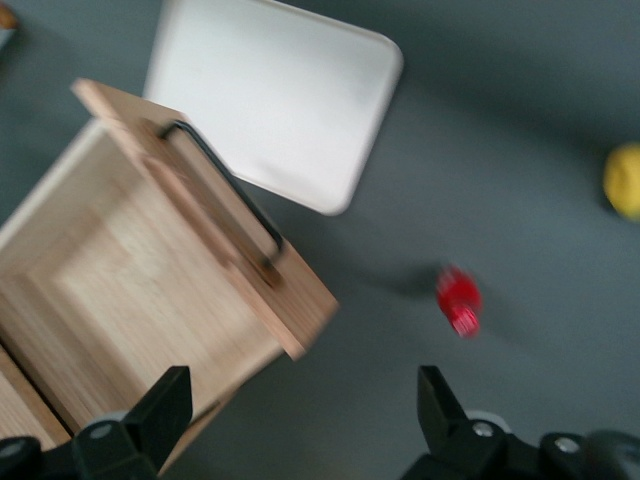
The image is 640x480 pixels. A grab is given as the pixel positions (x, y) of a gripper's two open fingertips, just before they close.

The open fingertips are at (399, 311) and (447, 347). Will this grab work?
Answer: No

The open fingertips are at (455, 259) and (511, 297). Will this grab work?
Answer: No

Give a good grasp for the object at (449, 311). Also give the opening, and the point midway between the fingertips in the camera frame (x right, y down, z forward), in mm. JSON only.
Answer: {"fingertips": [[436, 329], [483, 290]], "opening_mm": 72, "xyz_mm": [158, 82, 451]}

